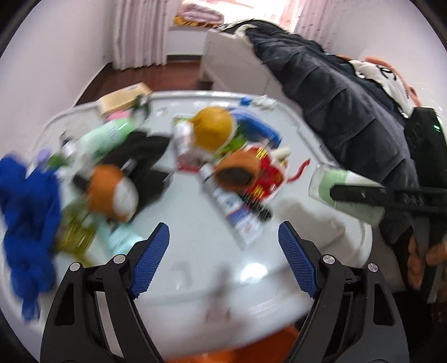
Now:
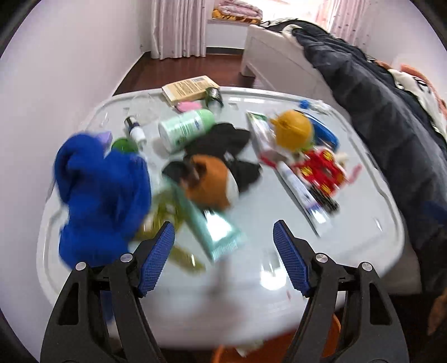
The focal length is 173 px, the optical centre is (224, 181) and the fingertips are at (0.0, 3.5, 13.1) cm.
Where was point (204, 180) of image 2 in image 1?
[91, 192]
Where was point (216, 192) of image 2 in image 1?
[101, 203]
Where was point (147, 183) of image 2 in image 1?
[60, 197]
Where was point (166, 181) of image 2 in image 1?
[77, 194]
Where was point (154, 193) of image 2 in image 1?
[66, 207]
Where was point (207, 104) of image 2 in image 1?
[133, 112]
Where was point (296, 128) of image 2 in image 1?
[211, 126]
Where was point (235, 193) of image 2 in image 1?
[126, 204]
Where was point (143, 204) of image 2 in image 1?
[56, 217]
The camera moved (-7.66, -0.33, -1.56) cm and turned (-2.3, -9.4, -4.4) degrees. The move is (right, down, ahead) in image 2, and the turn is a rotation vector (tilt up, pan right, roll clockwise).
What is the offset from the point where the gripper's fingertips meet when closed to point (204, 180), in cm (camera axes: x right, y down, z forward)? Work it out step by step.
Same point in image 1: (91, 192)
Lens distortion: too large to triangulate
Depth by eye ≈ 15.3 cm
Right of the camera = (x - centre x) × depth / focal length = (204 - 224) × 15.3 / 173 = -1.8 cm
Down from the camera = (y - centre y) × depth / focal length = (180 - 181) × 15.3 / 173 = -0.1 cm
From the fingertips = (right, down, depth) - fingertips = (-1.8, -0.1, 15.3) - (0.0, 3.5, 13.1) = (-1.8, -3.6, 2.2) cm
If I closed now, would that point be between the fingertips? no
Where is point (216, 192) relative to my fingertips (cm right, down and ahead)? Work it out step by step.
Same point in image 1: (101, 203)
Lens distortion: too large to triangulate
Depth by eye ≈ 15.7 cm
Right of the camera = (x - centre x) × depth / focal length = (216 - 224) × 15.7 / 173 = -0.7 cm
Down from the camera = (y - centre y) × depth / focal length = (192 - 181) × 15.7 / 173 = 1.0 cm
From the fingertips = (right, down, depth) - fingertips = (-0.7, 1.0, 15.7) - (0.0, 3.5, 13.1) = (-0.7, -2.5, 2.6) cm
If I closed now, would that point be between the fingertips? no
